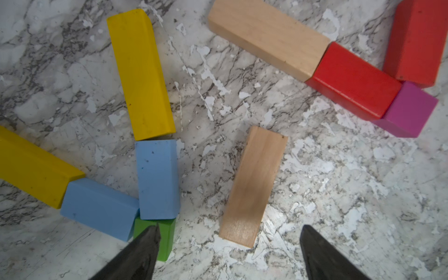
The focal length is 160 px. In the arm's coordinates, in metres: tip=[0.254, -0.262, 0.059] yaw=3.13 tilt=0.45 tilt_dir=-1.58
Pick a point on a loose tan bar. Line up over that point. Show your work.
Loose tan bar: at (253, 186)
Spot straight below the gripper: (226, 208)
Offset right in the picture ~ 0.021 m
Offset up in the picture ~ 0.016 m
Picture right, in the arm's axes = (cos(yaw), sin(yaw)) = (cos(3.13), sin(3.13)) = (-1.000, 0.012)
Picture up, in the arm's axes = (-sin(yaw), cos(yaw)) = (-0.012, -1.000)
Move = offset right * picture right + offset up * picture up = 0.021 * (-1.000, 0.012) + 0.016 * (-0.012, -1.000) = (-0.021, -0.016) m
Goal = tip + move = (0.254, -0.262) + (-0.021, -0.016) = (0.233, -0.278) m
Length of the move = sqrt((-0.021)**2 + (-0.016)**2) = 0.026 m
Lined up before moving (within 0.02 m)? 0.026 >= 0.02, so no
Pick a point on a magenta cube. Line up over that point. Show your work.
Magenta cube: at (412, 109)
Spot straight below the gripper: (226, 208)
Offset right in the picture ~ 0.140 m
Offset up in the picture ~ 0.073 m
Picture right, in the arm's axes = (cos(yaw), sin(yaw)) = (cos(3.13), sin(3.13)) = (-1.000, 0.012)
Picture up, in the arm's axes = (-sin(yaw), cos(yaw)) = (-0.012, -1.000)
Move = offset right * picture right + offset up * picture up = 0.140 * (-1.000, 0.012) + 0.073 * (-0.012, -1.000) = (-0.141, -0.071) m
Goal = tip + move = (0.254, -0.262) + (-0.141, -0.071) = (0.113, -0.333) m
Length of the move = sqrt((-0.141)**2 + (-0.071)**2) = 0.158 m
Lined up before moving (within 0.02 m)? 0.158 >= 0.02, so no
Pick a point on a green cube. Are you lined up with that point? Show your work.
Green cube: at (167, 237)
Spot straight below the gripper: (226, 208)
Offset right in the picture ~ -0.048 m
Offset up in the picture ~ -0.022 m
Picture right, in the arm's axes = (cos(yaw), sin(yaw)) = (cos(3.13), sin(3.13)) = (-1.000, 0.012)
Picture up, in the arm's axes = (-sin(yaw), cos(yaw)) = (-0.012, -1.000)
Move = offset right * picture right + offset up * picture up = -0.048 * (-1.000, 0.012) + (-0.022) * (-0.012, -1.000) = (0.048, 0.021) m
Goal = tip + move = (0.254, -0.262) + (0.048, 0.021) = (0.302, -0.241) m
Length of the move = sqrt(0.048**2 + 0.021**2) = 0.052 m
Lined up (within 0.02 m)? 0.052 >= 0.02, so no
